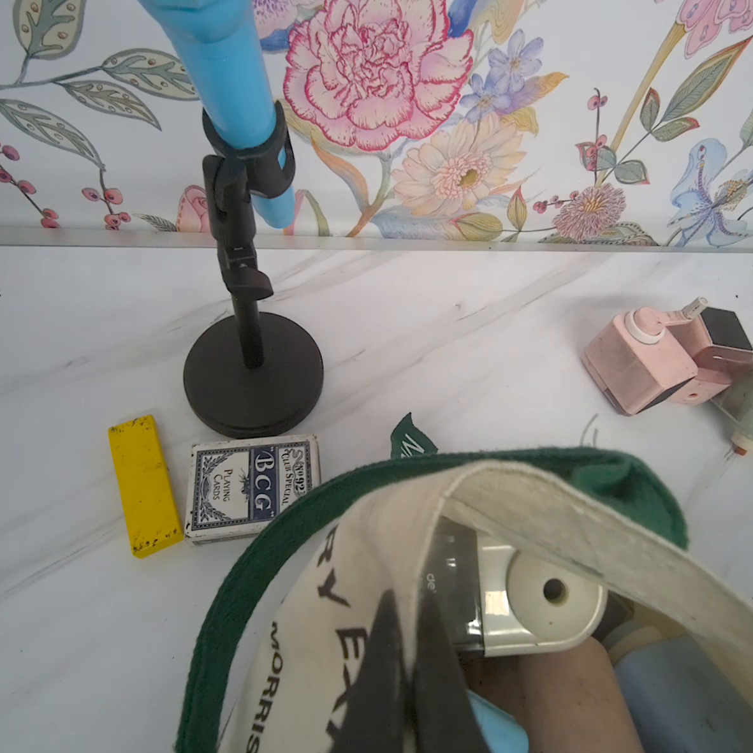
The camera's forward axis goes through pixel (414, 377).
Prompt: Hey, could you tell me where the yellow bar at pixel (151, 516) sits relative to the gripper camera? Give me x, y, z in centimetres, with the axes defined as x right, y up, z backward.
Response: (-17.6, -9.1, -29.0)

